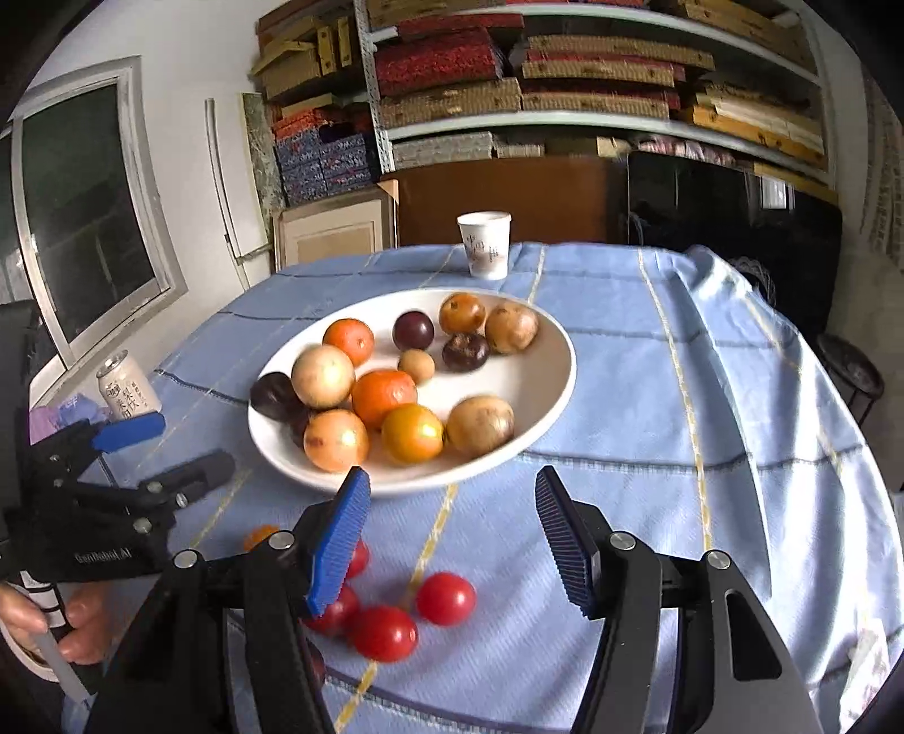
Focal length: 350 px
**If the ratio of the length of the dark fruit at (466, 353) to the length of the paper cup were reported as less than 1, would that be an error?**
No.

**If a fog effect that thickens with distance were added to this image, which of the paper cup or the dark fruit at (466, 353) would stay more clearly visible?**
The dark fruit.

